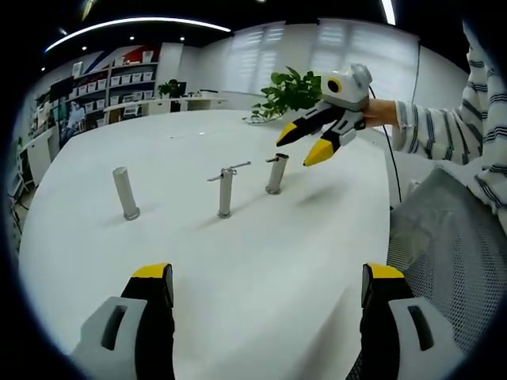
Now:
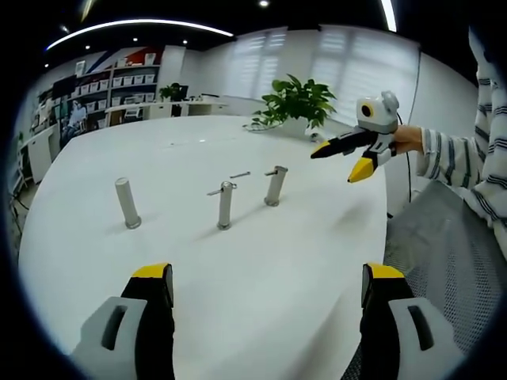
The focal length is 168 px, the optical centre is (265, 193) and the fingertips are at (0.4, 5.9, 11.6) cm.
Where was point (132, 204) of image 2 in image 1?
[130, 194]
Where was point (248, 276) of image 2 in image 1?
[250, 266]
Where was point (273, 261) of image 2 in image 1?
[276, 250]
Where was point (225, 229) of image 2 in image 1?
[226, 217]
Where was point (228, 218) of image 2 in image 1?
[229, 206]
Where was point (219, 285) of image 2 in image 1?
[221, 276]
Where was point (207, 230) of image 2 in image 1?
[207, 219]
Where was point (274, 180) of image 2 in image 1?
[275, 168]
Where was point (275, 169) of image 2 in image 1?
[276, 156]
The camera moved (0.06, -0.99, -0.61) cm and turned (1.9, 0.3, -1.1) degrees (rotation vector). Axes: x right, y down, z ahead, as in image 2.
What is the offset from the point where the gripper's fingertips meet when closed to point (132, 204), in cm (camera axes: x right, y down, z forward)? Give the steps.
Same point in image 1: (130, 194)
Lens distortion: too large to triangulate
Depth by eye ≈ 15.9 cm
Right of the camera ≈ -16.4 cm
Down from the camera ≈ 1.3 cm
Offset = (right, down, depth) - fingertips = (-16.4, 1.3, 15.9) - (0.4, 5.9, 11.6) = (-16.8, -4.6, 4.3) cm
Between the fingers? no
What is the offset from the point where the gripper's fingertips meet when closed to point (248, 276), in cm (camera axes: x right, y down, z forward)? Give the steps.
Same point in image 1: (250, 266)
Lens distortion: small
Without the rotation = (250, 266) rotated by (-1.9, -0.3, 1.1) degrees = (247, 272)
Shift in y = 272 - 276 = -4 px, too small to triangulate
Depth by eye ≈ 16.0 cm
Right of the camera ≈ -1.8 cm
Down from the camera ≈ 8.7 cm
Offset = (right, down, depth) - fingertips = (-1.8, 8.7, 16.0) - (0.4, 5.9, 11.6) = (-2.2, 2.8, 4.4) cm
Between the fingers? no
